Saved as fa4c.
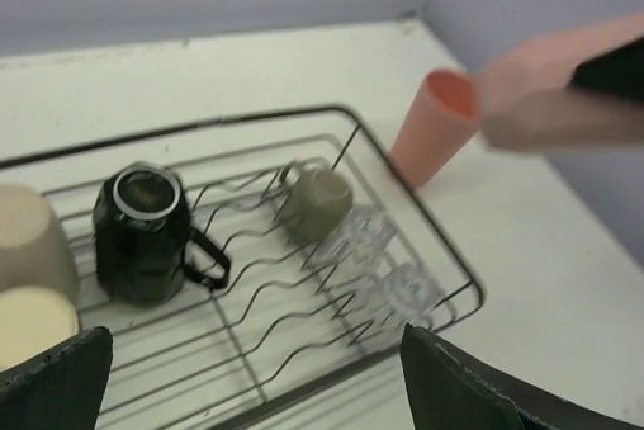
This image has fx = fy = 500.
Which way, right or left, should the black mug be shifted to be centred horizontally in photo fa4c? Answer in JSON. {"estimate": "right"}
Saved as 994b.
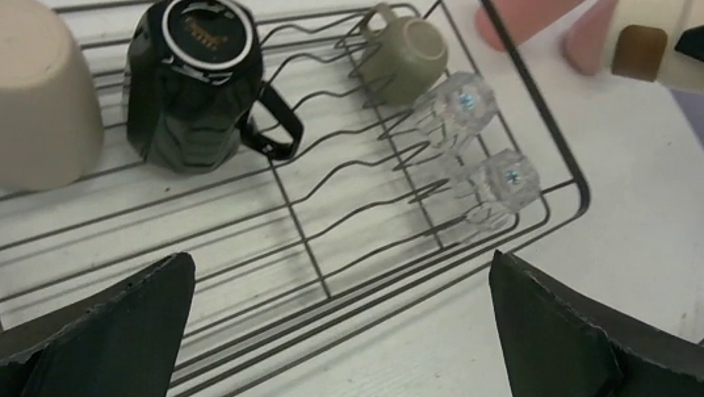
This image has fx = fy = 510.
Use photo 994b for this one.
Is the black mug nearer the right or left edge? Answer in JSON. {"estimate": "left"}
